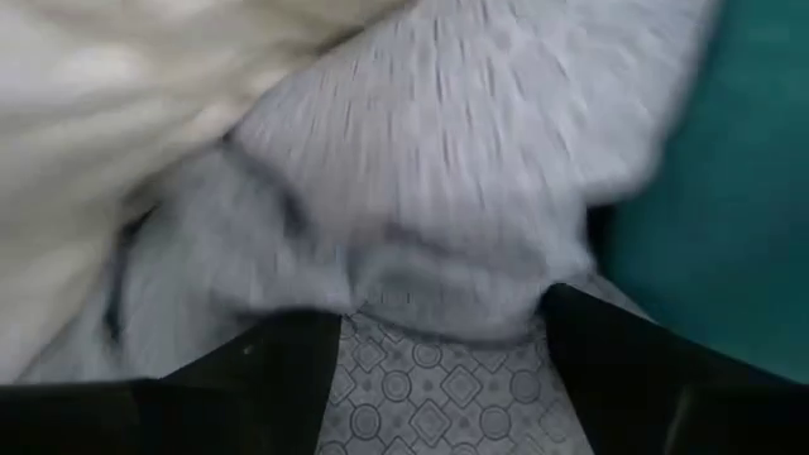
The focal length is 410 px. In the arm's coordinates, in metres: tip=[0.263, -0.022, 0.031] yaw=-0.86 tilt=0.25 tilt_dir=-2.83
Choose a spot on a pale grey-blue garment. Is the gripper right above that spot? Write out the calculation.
Pale grey-blue garment: pixel (441, 253)
Where the gripper would land: (450, 298)
Offset right in the image ~ -0.003 m
Offset up in the image ~ 0.021 m
Image right, in the arm's axes = (cos(yaw), sin(yaw)) = (cos(-0.86), sin(-0.86)) = (0.652, -0.758)
Image up, in the arm's axes = (-sin(yaw), cos(yaw)) = (0.758, 0.652)
Move = offset right * image right + offset up * image up = -0.003 * (0.652, -0.758) + 0.021 * (0.758, 0.652) = (0.014, 0.016) m
New position = tip + move = (0.263, -0.022) + (0.014, 0.016) = (0.277, -0.006) m
Distance to move = sqrt(0.014**2 + 0.016**2) = 0.021 m
Lined up (within 0.02 m)? 0.021 >= 0.02, so no
